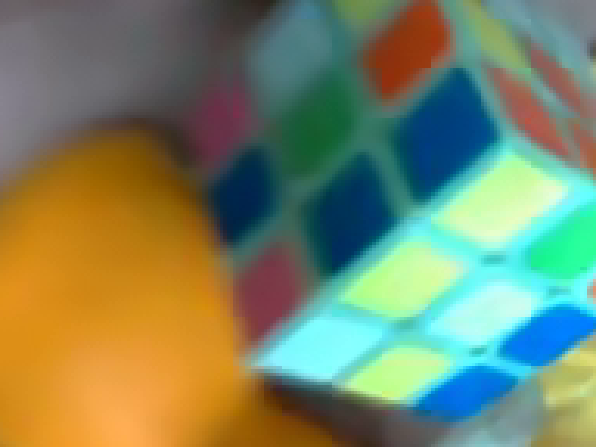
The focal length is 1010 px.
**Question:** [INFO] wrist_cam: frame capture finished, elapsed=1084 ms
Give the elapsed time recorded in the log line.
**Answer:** 1084 ms

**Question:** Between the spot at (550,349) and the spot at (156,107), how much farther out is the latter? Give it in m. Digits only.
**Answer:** 0.048

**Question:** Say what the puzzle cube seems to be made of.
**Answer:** Plastic

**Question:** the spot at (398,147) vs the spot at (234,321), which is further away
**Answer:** spot at (234,321)

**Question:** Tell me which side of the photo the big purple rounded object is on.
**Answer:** Left, but it's orange, not purple

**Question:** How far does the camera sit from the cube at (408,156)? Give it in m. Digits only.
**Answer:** 0.141

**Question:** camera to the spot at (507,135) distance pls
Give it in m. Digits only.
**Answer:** 0.132

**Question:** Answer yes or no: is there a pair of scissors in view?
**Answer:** No

